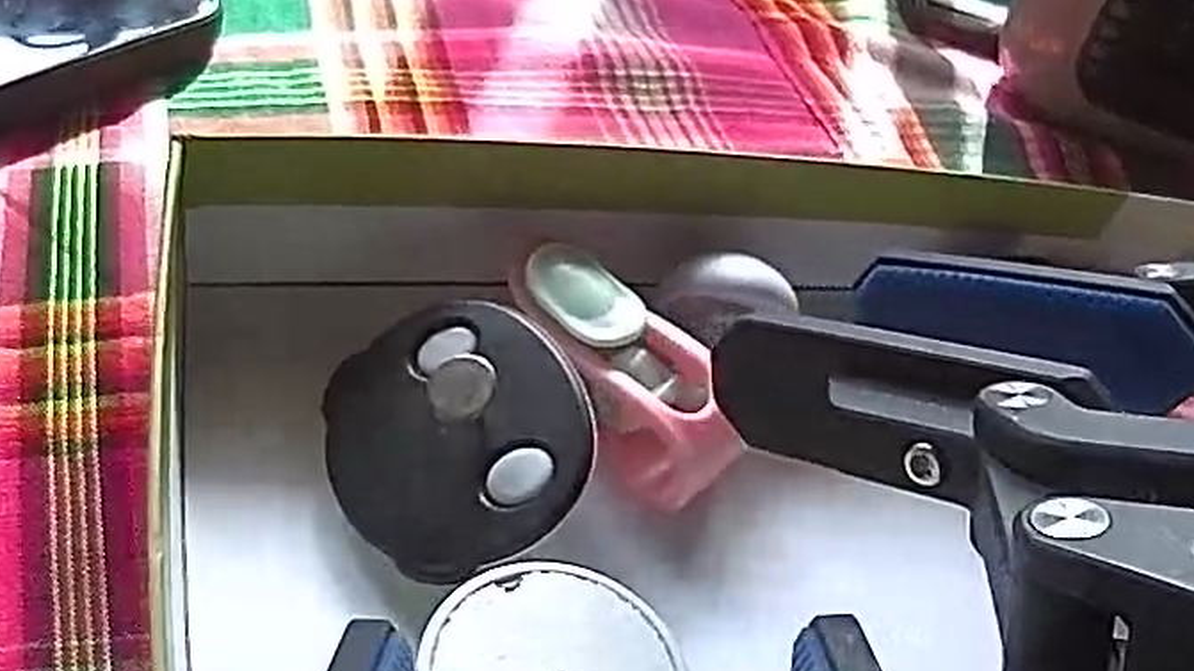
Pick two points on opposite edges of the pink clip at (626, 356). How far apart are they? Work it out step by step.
Real size ≈ 4.8 cm
Endpoints: (566, 244), (701, 493)
Size in pixels = √((701 − 566)² + (493 − 244)²) = 283 px
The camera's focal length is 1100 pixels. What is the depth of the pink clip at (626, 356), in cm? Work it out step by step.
Distance from the camera = focal length × real size ÷ size in pixels = 1100 × 4.8 ÷ 283 = 18.7 cm
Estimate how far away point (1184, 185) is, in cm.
32.2
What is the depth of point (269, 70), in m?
0.234
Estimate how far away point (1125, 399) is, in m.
0.142
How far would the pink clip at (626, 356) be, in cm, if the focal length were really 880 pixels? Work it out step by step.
Distance from the camera = focal length × real size ÷ size in pixels = 880 × 4.8 ÷ 283 = 14.9 cm
